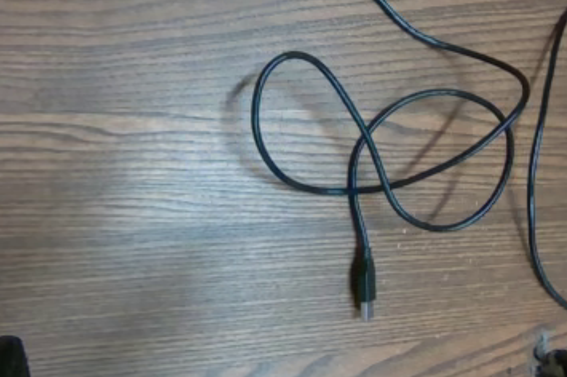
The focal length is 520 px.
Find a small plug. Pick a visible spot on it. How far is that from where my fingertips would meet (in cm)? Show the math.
Where the fingertips would meet: pixel (283, 369), depth ≈ 9.5 cm
Small plug: pixel (363, 267), depth ≈ 35.3 cm
Forward = object depth - fingertip depth = 35.3 - 9.5 = 25.8 cm
Right of the fingertips ≈ 5.1 cm
Down from the fingertips ≈ 2.2 cm
Straight-line distance = √(forward² + right² + down²) = √(25.8² + 5.1² + 2.2²) = 26.4 cm
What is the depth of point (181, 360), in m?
0.321
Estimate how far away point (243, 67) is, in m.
0.339
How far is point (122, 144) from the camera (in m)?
0.315
